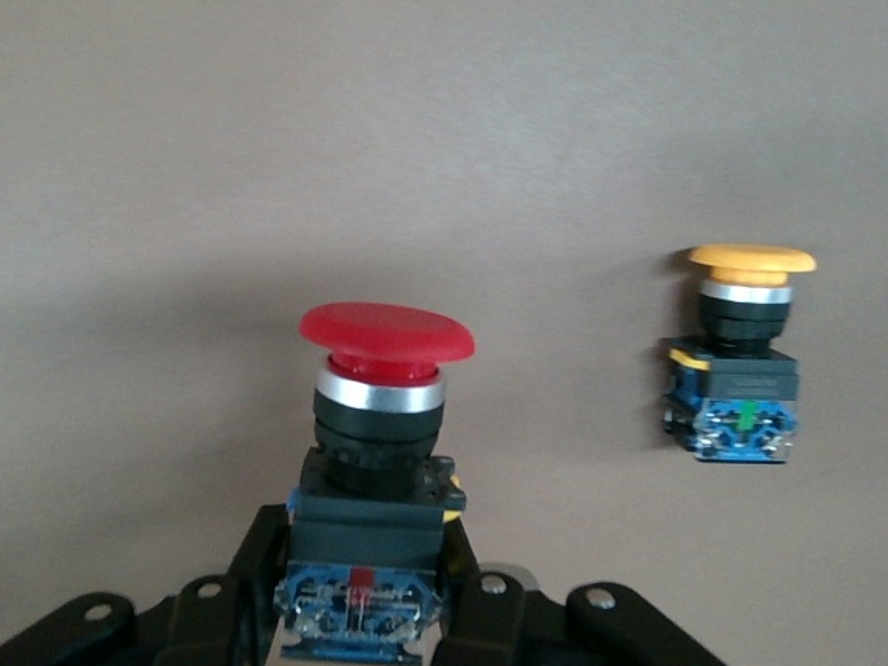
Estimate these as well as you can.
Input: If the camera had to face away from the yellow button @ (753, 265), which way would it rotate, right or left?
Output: left
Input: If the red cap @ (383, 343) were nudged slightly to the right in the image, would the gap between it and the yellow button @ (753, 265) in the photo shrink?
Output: yes
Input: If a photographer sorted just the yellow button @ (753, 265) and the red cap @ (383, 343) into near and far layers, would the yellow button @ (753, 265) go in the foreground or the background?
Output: the background
